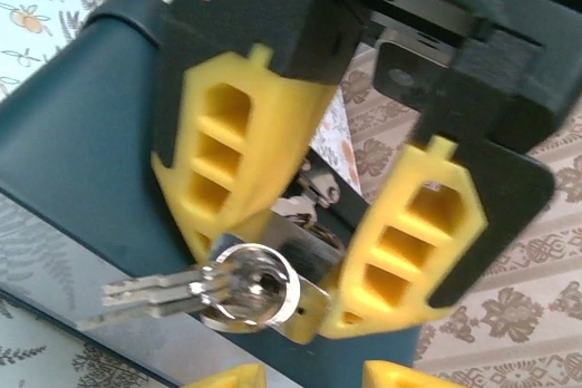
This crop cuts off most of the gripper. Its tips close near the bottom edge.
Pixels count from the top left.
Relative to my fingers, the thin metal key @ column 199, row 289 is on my left.
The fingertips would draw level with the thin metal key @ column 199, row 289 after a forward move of 0.8 cm.
